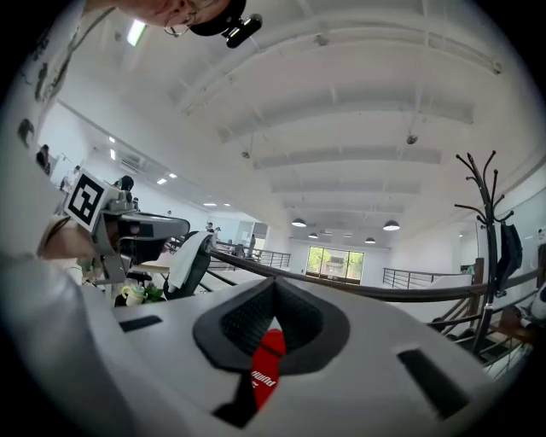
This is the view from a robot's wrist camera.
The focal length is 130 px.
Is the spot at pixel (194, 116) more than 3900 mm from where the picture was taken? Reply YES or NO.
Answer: NO
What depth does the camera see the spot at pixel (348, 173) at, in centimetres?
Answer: Maybe 370.9 cm.
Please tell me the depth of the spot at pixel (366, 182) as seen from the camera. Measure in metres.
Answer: Maybe 3.869 m.
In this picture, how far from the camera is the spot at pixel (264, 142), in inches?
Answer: 131.9 in.
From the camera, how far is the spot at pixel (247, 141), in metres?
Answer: 3.265 m or so.
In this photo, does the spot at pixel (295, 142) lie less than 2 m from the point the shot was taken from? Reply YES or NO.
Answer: NO
